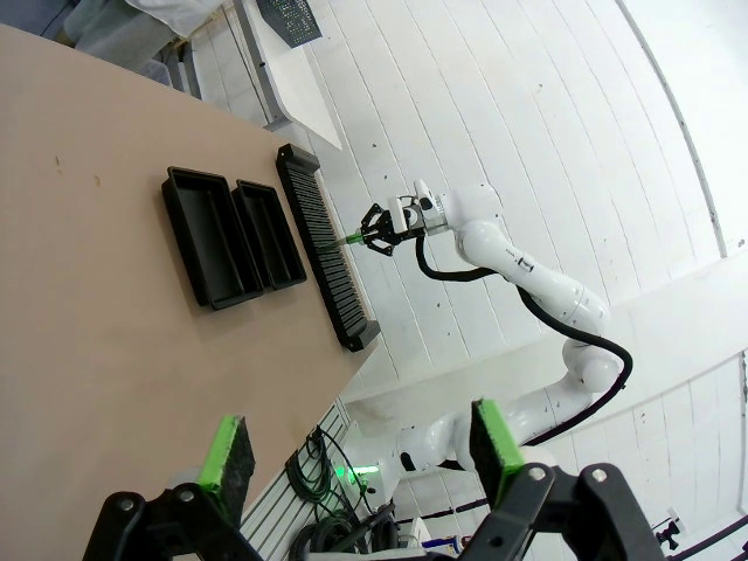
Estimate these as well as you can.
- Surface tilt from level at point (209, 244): 1°
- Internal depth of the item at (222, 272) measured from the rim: 2.6 cm
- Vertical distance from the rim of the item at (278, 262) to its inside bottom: 2.4 cm
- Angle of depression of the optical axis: 14°
